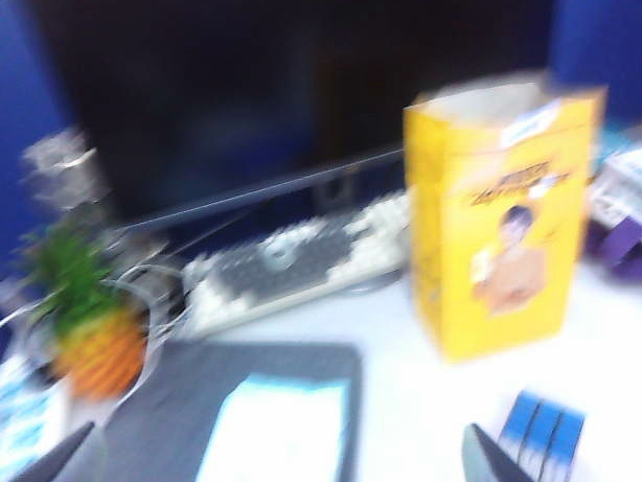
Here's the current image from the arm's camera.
At what distance from the camera does the bag seen at [501, 219] appear in mm? Number only.

466

quick q: the cube seen at [547, 432] under 900mm from the cam? (yes/no)

yes

What depth would a depth sensor at the camera report for the point at [302, 84] in mm? Number only.

567

When you look at this photo, can you tell me which of the two, the point at [92, 204] or the point at [478, 157], is positioned farther away from the camera that took it?

point at [92, 204]

Next: the point at [47, 197] or the point at [564, 410], which is closer to the camera?

point at [564, 410]

